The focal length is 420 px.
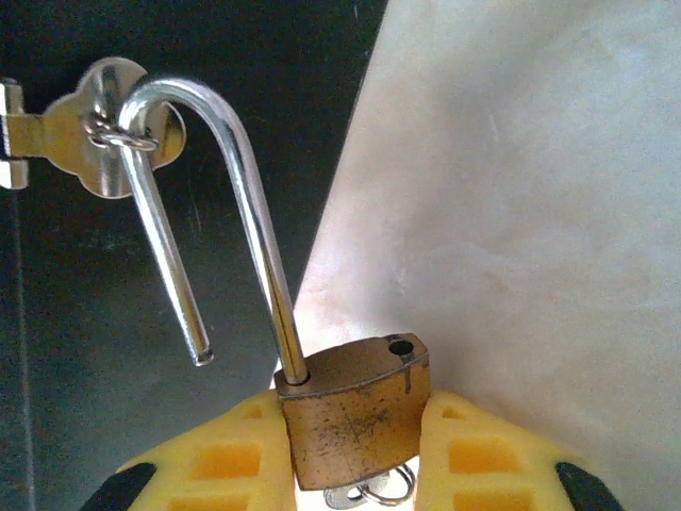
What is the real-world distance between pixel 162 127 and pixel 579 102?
78 millimetres

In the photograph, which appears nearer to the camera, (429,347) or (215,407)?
(429,347)

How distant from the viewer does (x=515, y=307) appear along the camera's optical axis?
0.09 metres

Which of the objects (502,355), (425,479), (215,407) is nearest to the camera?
(425,479)

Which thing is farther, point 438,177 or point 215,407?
point 215,407

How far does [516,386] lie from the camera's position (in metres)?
0.09

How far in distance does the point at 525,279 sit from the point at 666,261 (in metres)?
0.02

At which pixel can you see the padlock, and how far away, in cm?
(356, 410), 7.9 cm

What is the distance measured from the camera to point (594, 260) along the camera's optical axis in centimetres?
7.4

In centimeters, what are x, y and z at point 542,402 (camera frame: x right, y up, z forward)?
(4.0, -2.9, 8.4)

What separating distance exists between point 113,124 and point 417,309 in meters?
0.08

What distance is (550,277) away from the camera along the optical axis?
79 mm

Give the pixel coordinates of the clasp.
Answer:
(64, 138)

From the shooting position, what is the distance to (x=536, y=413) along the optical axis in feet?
0.28

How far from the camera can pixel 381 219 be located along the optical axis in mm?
106

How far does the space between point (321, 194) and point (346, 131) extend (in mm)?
18

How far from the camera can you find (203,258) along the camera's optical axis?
10.5cm

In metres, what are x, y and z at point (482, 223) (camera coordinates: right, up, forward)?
(0.030, 0.008, 0.088)

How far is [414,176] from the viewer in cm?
9.8
